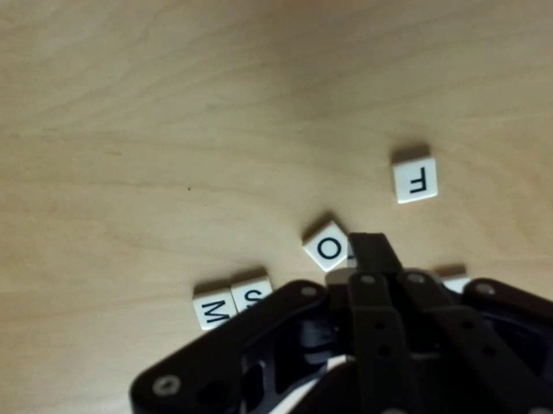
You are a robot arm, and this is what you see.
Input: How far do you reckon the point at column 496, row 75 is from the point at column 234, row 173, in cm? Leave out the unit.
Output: 11.9
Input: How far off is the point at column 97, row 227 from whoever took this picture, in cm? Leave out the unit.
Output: 18.8
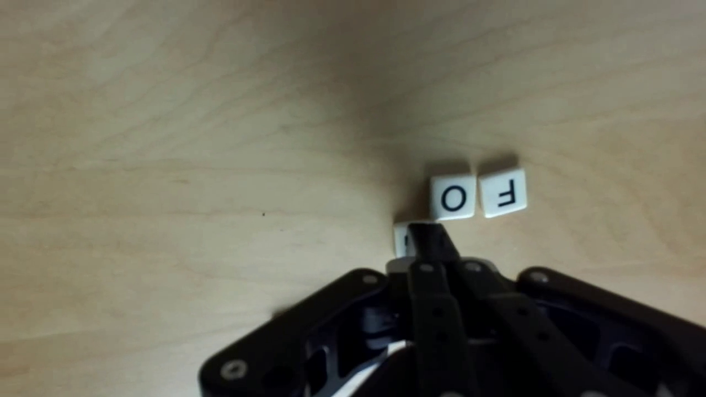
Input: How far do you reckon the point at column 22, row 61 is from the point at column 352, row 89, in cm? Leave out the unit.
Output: 10.9
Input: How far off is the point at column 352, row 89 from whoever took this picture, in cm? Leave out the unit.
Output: 14.9
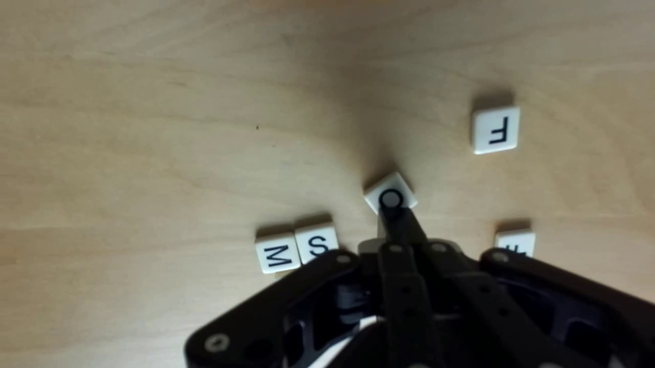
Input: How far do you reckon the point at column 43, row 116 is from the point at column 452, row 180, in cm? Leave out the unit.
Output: 16.8
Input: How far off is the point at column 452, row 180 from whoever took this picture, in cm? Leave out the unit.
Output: 17.1
